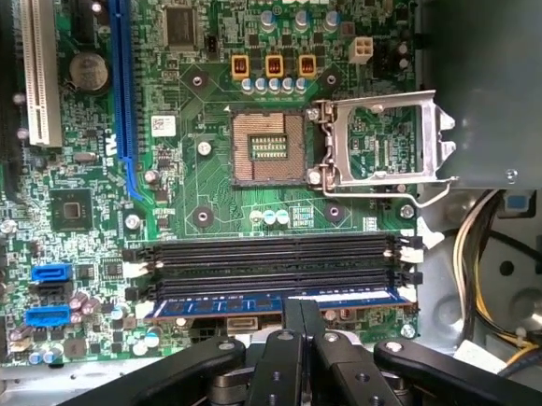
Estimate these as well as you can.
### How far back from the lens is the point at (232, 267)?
207 mm

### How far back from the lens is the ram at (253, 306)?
193 mm

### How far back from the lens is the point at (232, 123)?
207 mm

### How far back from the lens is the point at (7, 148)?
196 mm

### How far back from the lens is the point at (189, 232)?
209 mm

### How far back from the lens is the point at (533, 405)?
78 mm

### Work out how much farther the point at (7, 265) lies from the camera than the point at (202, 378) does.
103 mm

